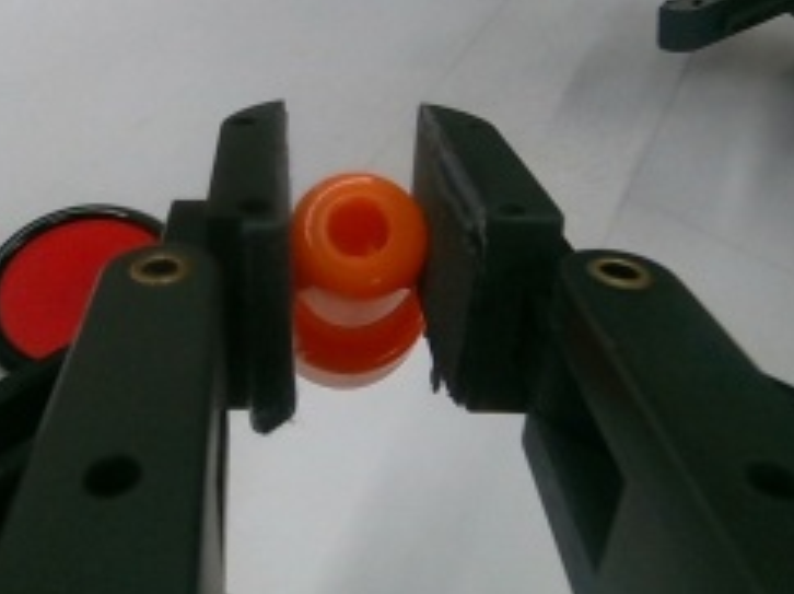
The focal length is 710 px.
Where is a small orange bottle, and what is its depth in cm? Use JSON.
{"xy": [355, 221], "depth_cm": 10.6}
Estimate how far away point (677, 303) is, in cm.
7.3
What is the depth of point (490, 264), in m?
0.084
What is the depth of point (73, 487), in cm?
5.1
